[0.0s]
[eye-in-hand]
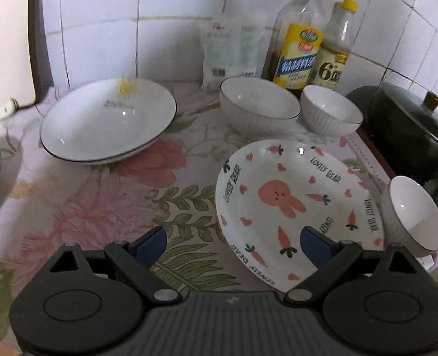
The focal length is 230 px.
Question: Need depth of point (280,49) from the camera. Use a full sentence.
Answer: The scene depth at point (280,49) is 36.0 cm.

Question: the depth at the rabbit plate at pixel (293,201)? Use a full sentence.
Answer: The distance from the camera to the rabbit plate at pixel (293,201) is 29.0 cm.

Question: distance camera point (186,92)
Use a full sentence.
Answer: Along the camera's viewing axis, point (186,92) is 40.9 cm out.

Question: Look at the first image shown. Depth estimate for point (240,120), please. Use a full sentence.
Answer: The camera is separated from point (240,120) by 30.8 cm.

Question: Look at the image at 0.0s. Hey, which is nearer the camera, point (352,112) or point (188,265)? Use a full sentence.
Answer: Comparing point (352,112) with point (188,265), the nearer to the camera is point (188,265).

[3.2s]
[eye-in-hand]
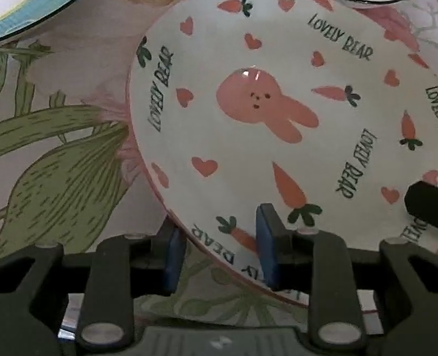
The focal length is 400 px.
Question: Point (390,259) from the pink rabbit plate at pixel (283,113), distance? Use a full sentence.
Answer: A straight line from point (390,259) to the pink rabbit plate at pixel (283,113) would be 15.0 cm long.

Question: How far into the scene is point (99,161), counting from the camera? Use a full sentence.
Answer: From where the picture was taken, point (99,161) is about 20.1 cm away.

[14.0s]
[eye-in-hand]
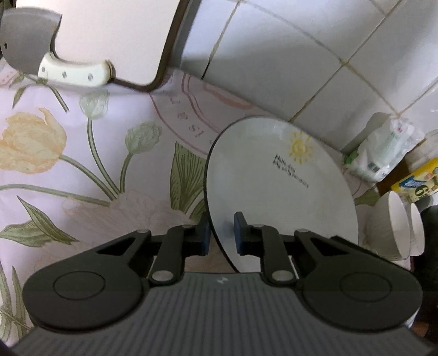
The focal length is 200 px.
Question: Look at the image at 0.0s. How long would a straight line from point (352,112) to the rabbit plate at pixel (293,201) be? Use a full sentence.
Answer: Measured in 3D, the distance from point (352,112) to the rabbit plate at pixel (293,201) is 24.6 cm.

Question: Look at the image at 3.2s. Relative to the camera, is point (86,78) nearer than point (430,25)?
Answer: yep

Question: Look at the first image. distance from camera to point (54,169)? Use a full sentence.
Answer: From the look of it, point (54,169) is 26.0 cm from the camera.

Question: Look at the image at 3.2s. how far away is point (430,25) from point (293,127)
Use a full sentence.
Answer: A string stretched from point (293,127) to point (430,25) would measure 23.8 cm.

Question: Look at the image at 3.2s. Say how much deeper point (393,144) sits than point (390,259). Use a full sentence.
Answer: Seen from the camera, point (393,144) lies further off than point (390,259) by about 14.1 cm.

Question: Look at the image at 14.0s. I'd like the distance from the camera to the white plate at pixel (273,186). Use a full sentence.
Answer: The white plate at pixel (273,186) sits 21.2 cm from the camera.

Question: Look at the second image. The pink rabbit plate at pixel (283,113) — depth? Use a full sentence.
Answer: The camera is separated from the pink rabbit plate at pixel (283,113) by 22.6 cm.

